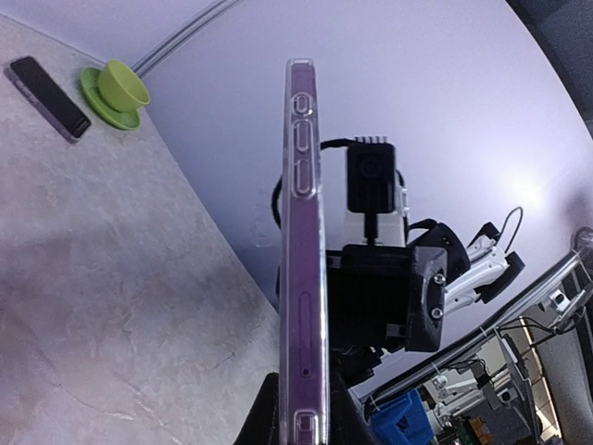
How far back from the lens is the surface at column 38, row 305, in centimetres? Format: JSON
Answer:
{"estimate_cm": 19.5}
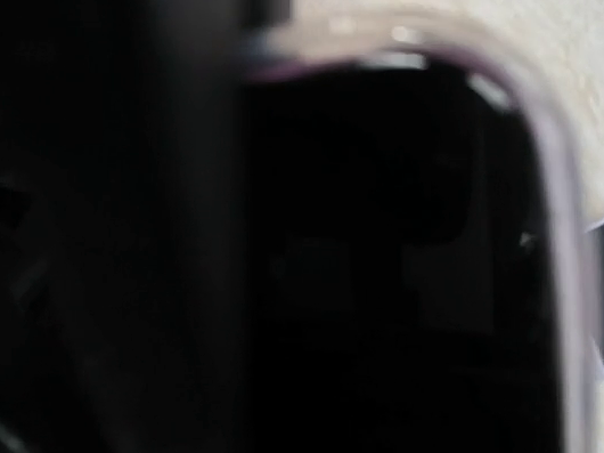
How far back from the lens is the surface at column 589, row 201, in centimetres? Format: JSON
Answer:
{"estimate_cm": 33.5}
